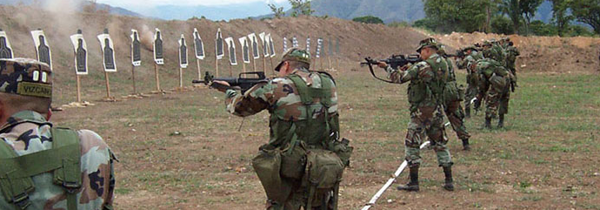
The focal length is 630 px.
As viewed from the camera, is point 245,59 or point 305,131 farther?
point 245,59

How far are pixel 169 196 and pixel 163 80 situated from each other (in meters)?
19.9

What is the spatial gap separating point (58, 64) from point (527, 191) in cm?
2163

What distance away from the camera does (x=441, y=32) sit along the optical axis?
66527 mm

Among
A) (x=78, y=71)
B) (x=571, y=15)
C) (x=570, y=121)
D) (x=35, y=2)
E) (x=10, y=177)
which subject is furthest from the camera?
(x=571, y=15)

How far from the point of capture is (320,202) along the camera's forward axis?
4753mm

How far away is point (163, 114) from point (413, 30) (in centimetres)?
4006

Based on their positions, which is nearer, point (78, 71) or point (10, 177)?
point (10, 177)

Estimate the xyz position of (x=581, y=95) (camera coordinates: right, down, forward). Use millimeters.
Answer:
(8969, -306, 19753)

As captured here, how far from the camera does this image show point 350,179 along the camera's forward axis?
28.3 ft

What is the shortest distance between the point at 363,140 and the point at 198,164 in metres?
3.35

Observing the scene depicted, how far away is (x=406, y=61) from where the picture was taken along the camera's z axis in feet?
33.4

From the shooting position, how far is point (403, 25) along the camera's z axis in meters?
55.0

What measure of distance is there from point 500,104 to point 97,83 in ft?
53.6

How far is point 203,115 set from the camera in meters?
15.5

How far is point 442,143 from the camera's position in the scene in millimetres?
7954

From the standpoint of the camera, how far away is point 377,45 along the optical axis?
47.5 metres

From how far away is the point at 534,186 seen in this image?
817 cm

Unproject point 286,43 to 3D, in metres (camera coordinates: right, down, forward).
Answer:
(-0.86, -3.97, 40.54)

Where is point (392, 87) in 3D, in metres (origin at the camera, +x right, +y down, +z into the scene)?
(3.54, -0.66, 23.89)

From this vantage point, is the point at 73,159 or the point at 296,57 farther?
the point at 296,57

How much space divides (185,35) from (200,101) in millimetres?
18124

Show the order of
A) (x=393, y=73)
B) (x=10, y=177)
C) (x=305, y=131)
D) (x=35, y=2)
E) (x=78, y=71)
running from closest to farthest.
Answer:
(x=10, y=177) < (x=305, y=131) < (x=393, y=73) < (x=78, y=71) < (x=35, y=2)
